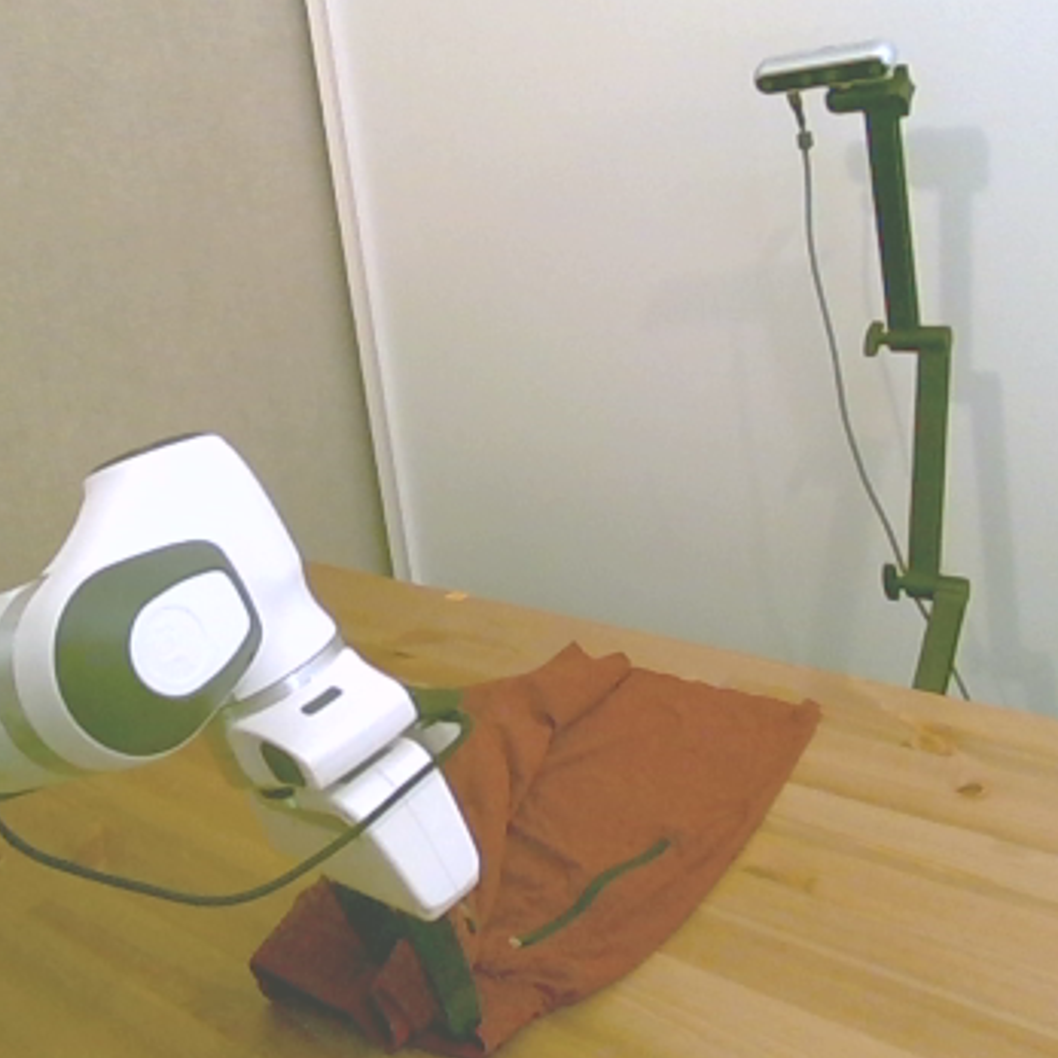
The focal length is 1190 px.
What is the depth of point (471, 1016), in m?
0.63
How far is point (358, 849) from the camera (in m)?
0.58
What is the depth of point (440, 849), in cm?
55.1
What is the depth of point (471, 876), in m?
0.56
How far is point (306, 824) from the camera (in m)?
0.63
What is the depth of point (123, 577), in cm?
51.4
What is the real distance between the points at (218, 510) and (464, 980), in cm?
28.2
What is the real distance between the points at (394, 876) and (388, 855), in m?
0.02
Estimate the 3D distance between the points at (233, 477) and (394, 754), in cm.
15.6
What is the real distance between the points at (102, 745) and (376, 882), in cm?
16.6
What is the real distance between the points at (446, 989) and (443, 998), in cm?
0.5
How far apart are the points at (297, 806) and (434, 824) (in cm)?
11.7
